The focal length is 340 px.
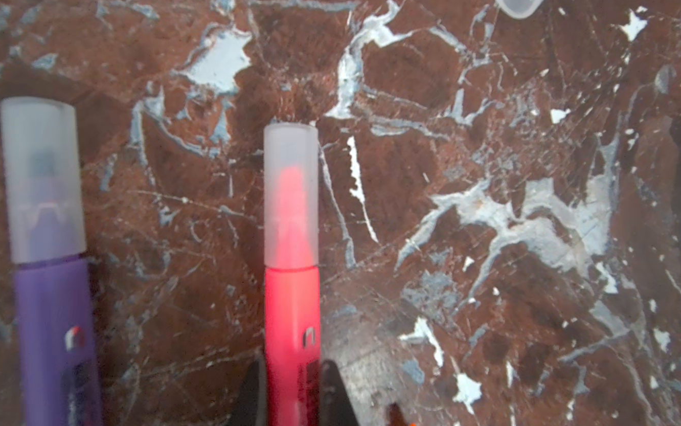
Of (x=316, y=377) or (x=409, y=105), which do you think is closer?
(x=316, y=377)

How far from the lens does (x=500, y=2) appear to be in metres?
0.123

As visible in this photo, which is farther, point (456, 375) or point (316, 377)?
point (456, 375)

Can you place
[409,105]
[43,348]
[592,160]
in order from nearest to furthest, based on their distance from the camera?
[43,348], [409,105], [592,160]

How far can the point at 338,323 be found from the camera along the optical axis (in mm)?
108

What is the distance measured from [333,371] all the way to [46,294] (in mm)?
71

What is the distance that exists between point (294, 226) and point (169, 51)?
0.059 m

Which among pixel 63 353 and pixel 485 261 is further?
pixel 485 261

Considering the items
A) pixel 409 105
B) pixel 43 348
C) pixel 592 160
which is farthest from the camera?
pixel 592 160

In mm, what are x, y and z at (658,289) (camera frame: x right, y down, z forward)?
(117, 26, 148)

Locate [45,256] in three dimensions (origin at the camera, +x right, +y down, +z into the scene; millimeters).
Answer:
(-68, 10, 72)

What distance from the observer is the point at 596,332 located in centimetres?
13.9

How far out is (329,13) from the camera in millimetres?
105

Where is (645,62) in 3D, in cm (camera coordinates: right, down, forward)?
(11.6, -5.5, 14.6)

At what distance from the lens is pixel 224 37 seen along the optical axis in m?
0.095

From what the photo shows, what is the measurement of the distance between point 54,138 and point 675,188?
0.211 m

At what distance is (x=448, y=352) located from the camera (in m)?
0.120

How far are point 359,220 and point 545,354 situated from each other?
8.0 centimetres

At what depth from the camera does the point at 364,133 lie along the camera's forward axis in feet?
0.360

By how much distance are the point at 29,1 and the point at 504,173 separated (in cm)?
15.2

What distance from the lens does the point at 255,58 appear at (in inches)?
3.86

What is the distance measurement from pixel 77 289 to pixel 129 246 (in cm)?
1.5

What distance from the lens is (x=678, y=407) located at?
0.152 meters
